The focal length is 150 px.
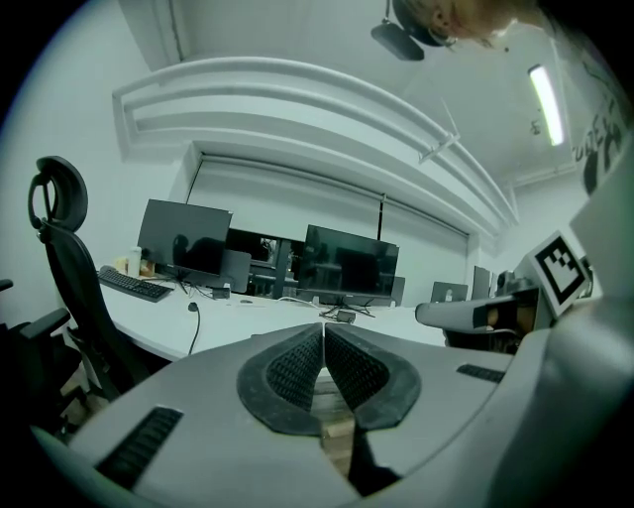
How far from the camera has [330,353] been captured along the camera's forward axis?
98 millimetres

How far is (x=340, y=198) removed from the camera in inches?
50.21

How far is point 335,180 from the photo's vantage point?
122.9 centimetres

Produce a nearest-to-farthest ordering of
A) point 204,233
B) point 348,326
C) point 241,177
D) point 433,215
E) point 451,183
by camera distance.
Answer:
point 348,326, point 204,233, point 241,177, point 451,183, point 433,215

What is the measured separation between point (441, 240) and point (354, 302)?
155.3cm

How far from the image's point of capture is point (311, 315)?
0.73 meters

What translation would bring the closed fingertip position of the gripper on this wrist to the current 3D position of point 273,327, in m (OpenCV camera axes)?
(-0.179, 0.234, 0.406)

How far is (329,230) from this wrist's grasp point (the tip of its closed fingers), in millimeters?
710

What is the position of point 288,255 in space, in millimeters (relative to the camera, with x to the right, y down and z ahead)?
(-245, 28, 1184)

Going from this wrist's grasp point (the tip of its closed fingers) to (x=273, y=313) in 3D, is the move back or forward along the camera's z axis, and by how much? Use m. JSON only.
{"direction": "forward", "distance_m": 0.551}

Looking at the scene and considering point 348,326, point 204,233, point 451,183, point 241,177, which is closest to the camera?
point 348,326

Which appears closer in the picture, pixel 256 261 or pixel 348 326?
pixel 348 326

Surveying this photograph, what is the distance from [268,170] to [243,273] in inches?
34.32

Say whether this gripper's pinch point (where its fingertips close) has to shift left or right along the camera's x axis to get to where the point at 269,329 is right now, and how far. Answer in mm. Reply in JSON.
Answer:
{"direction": "left", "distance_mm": 187}

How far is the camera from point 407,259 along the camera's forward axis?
1439 millimetres

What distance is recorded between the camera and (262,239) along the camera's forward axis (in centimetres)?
116.2

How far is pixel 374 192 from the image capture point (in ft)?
4.35

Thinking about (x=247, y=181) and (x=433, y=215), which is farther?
(x=433, y=215)

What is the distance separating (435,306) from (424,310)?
0.041 ft

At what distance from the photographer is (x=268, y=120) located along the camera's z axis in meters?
0.85

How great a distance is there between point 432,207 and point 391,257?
1.06m

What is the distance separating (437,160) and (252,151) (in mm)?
1512

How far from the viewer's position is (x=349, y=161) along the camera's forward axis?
107.8cm

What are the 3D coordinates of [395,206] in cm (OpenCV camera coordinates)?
(80.0, -47.3, 142.6)

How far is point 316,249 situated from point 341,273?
192 mm

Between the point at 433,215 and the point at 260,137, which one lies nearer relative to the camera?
the point at 260,137

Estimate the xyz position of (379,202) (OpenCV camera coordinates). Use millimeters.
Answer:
(601, -487, 1379)
